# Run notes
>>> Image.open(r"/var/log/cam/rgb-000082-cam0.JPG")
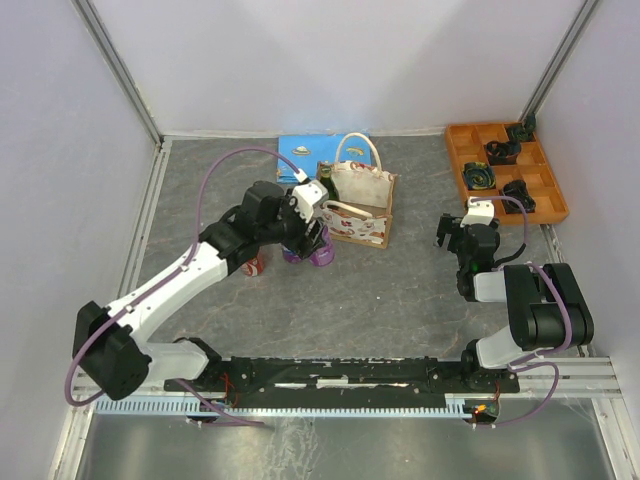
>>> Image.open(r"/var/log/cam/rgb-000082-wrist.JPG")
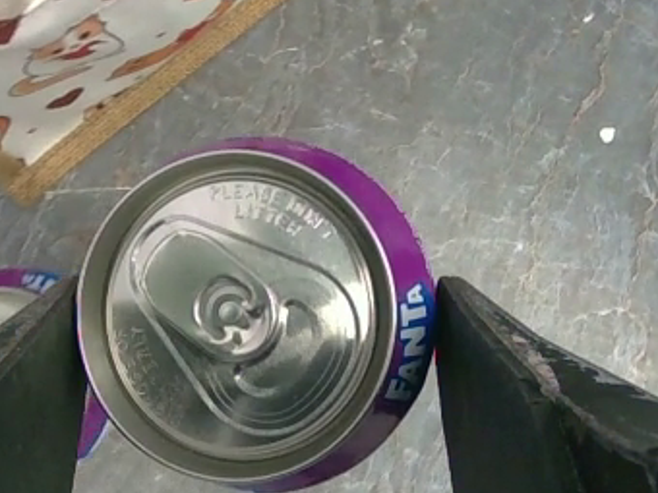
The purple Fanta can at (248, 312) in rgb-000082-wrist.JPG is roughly 6 cm across.
